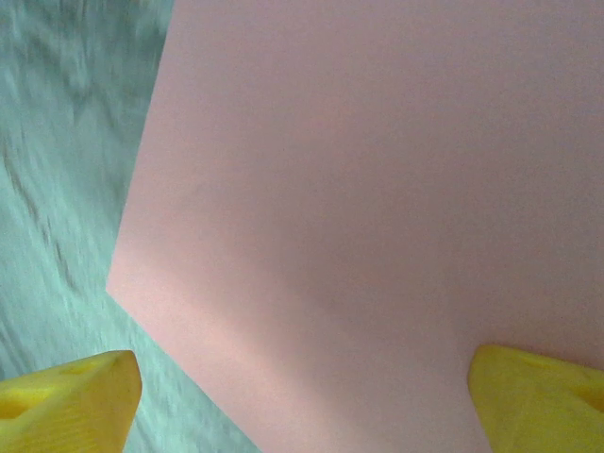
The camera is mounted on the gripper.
1. farther from camera: the spot at (x=218, y=213) or the spot at (x=5, y=130)?
the spot at (x=5, y=130)
2. how much deeper in the frame is the spot at (x=410, y=31) than the spot at (x=579, y=434)
(in cm)
~3.3 cm
3. the camera and the spot at (x=327, y=160) less than 5 cm apart?
nope
4. Between the spot at (x=579, y=434) and the spot at (x=327, y=160), what's the distance in cm?
~8.2 cm
5. From the camera, how far is the spot at (x=217, y=50) in cm?
~12.5 cm
6. Estimate depth: the spot at (x=325, y=212). (in cm)
~11.1 cm
7. Distance of the spot at (x=325, y=212) relative to the spot at (x=5, y=130) in cm?
~21.6 cm
